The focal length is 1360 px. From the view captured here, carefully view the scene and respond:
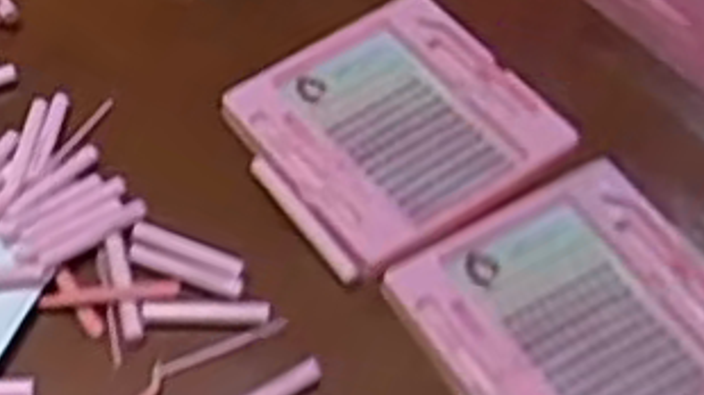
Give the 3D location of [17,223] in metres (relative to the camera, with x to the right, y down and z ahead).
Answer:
(-0.241, 0.018, 0.965)

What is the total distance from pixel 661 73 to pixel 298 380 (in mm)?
386

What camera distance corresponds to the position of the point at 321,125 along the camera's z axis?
3.389 feet

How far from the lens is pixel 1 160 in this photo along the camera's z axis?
1.004 meters

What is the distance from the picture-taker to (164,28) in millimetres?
1147

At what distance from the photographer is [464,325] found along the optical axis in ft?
3.008

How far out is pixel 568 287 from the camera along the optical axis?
954mm

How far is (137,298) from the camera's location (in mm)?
934

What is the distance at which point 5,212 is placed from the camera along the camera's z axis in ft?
3.182

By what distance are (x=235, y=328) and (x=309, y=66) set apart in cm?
24.0

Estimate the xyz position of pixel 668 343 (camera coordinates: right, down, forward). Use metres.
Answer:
(0.211, 0.098, 0.923)

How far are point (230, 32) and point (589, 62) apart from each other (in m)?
0.300

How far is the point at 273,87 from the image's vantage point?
1052 mm

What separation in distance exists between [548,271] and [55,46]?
0.462 metres

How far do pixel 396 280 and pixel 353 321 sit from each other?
1.71 inches

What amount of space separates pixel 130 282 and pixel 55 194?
97mm

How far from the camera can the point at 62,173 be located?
3.268 ft

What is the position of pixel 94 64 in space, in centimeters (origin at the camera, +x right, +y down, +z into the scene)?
(-22.1, -11.4, 115.6)
